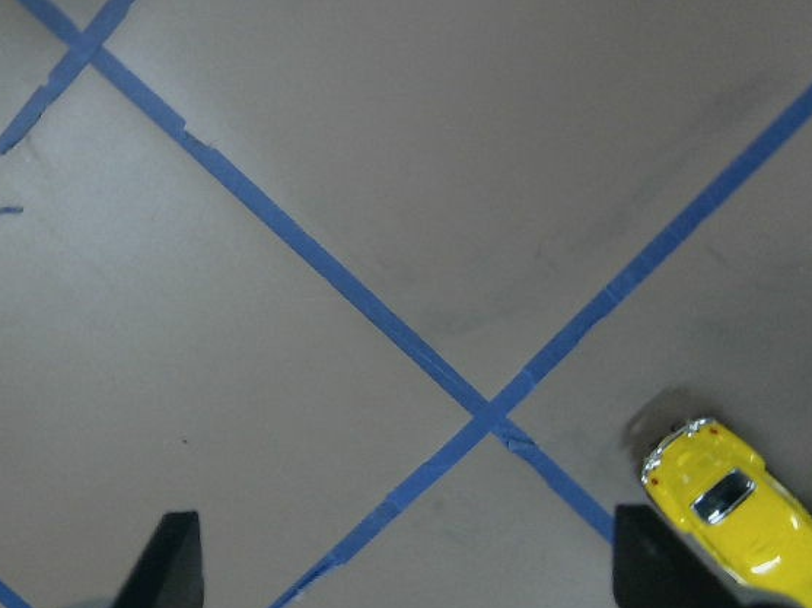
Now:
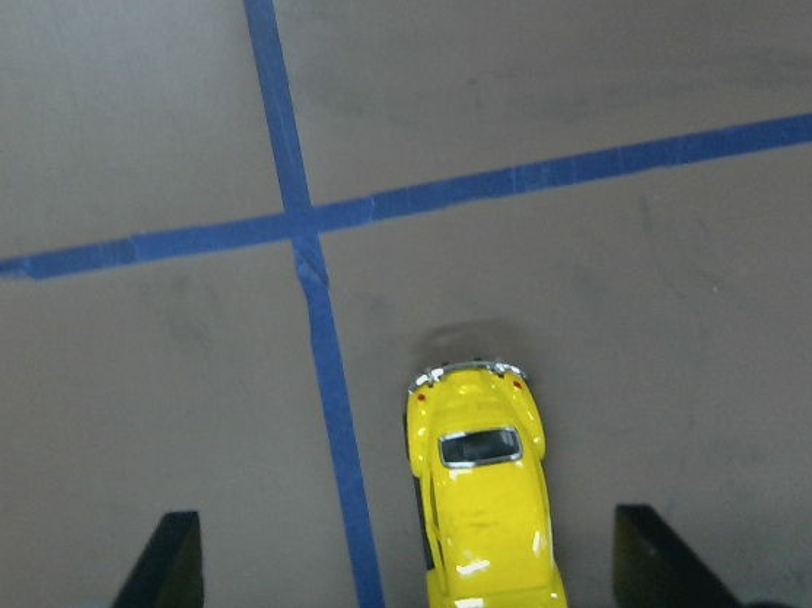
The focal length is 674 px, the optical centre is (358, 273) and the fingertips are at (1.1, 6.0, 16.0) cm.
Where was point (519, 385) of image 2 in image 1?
[716, 430]
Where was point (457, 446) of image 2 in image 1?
[706, 504]
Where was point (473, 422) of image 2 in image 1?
[705, 481]
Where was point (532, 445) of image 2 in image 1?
[753, 466]
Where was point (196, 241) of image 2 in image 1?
[429, 473]
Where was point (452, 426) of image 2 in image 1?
[693, 492]
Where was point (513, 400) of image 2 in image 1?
[718, 444]
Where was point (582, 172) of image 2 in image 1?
[654, 259]
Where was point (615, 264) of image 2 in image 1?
[721, 301]
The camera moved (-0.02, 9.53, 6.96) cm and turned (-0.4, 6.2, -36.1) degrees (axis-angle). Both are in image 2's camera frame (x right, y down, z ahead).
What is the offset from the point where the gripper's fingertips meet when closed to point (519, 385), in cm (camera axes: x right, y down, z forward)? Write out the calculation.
In image 1: (716, 430)
Lens distortion: small
Without the rotation = (716, 430) rotated by (0.4, -6.2, 36.1) degrees = (481, 571)
Shift in y = 571 − 385 = 186 px
Pixels from centre = 571 − 273 = 298 px
Depth = (focal length × move down − pixels from centre × move ahead) ÷ shift = (674 × 9.53 − 298 × 6.96) ÷ 186 = (6423.22 − 2074.08) ÷ 186 = 4349.14 ÷ 186 = 23.4 cm
Right of the camera = (x − centre x) × depth ÷ focal length = (519 − 358) × 23.4 ÷ 674 = 5.6 cm
Down from the camera = (y − centre y) × depth ÷ focal length = (385 − 273) × 23.4 ÷ 674 = 3.9 cm
Offset = (right, down, depth) − fingertips = (5.6, 3.9, 23.4) − (1.1, 6.0, 16.0) = (4.5, -2.1, 7.4) cm
Is that point where the fingertips would close? no
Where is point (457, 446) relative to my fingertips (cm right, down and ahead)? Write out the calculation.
In image 1: (706, 504)
Lens distortion: small
Without the rotation = (706, 504) rotated by (0.4, -6.2, 36.1) degrees = (432, 624)
Shift in y = 624 − 446 = 178 px
Pixels from centre = 624 − 273 = 351 px
Depth = (focal length × move down − pixels from centre × move ahead) ÷ shift = (674 × 9.53 − 351 × 6.96) ÷ 178 = (6423.22 − 2442.96) ÷ 178 = 3980.26 ÷ 178 = 22.4 cm
Right of the camera = (x − centre x) × depth ÷ focal length = (457 − 358) × 22.4 ÷ 674 = 3.3 cm
Down from the camera = (y − centre y) × depth ÷ focal length = (446 − 273) × 22.4 ÷ 674 = 5.7 cm
Offset = (right, down, depth) − fingertips = (3.3, 5.7, 22.4) − (1.1, 6.0, 16.0) = (2.2, -0.3, 6.4) cm
Is that point where the fingertips would close? no
